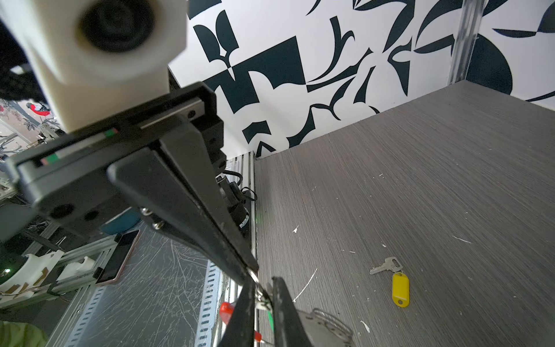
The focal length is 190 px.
if the hand moves 10 inches straight ahead, does it still fall short of the yellow-tagged key -> Nope
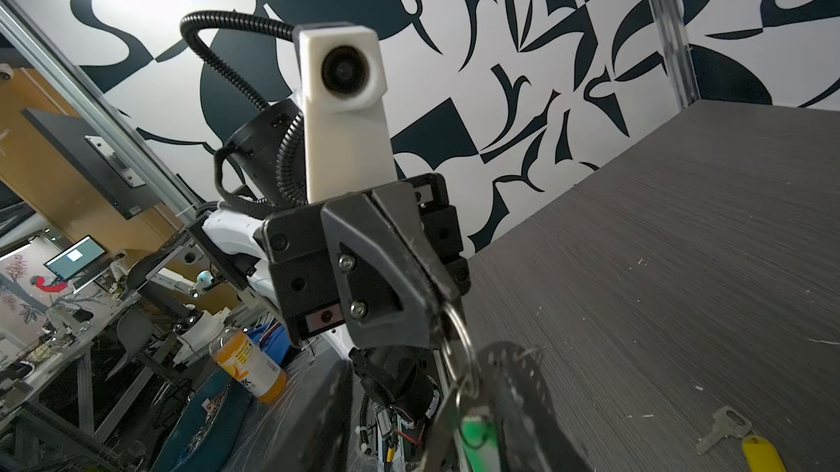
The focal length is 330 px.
if the hand moves 2 inches straight ahead, does it still fall short of the yellow-tagged key -> Yep
